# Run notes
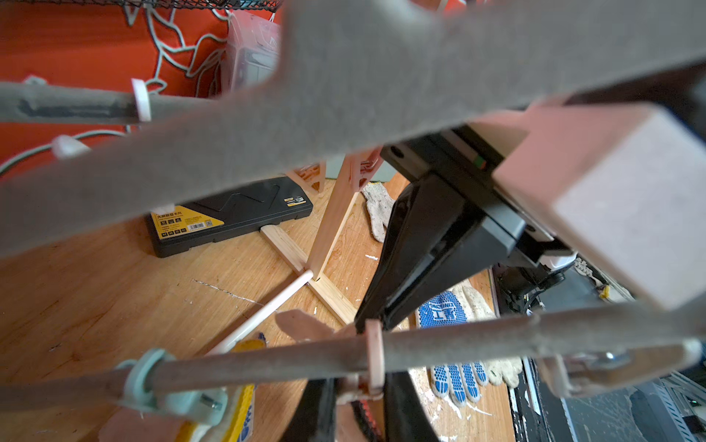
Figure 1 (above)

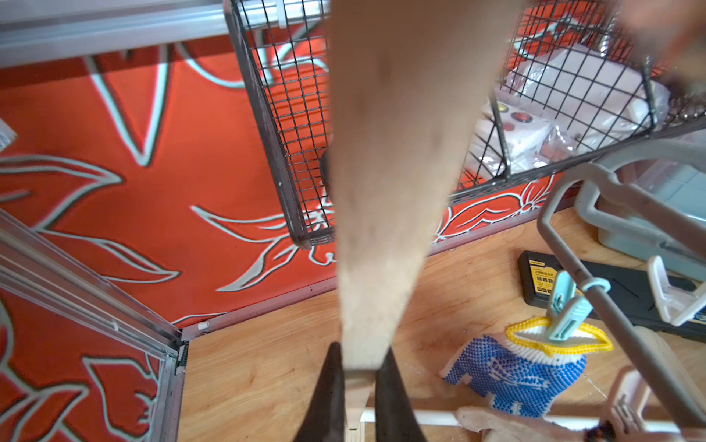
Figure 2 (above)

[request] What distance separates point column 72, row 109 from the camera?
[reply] approx. 19.9cm
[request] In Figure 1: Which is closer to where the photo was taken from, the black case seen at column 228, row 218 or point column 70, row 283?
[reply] point column 70, row 283
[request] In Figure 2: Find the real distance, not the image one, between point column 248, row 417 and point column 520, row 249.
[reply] approx. 51.6cm
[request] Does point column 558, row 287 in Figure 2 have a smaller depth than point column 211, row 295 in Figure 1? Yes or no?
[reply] yes
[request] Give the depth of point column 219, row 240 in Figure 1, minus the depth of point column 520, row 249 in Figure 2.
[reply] -9.6cm
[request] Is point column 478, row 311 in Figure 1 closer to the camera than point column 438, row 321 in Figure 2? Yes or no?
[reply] no
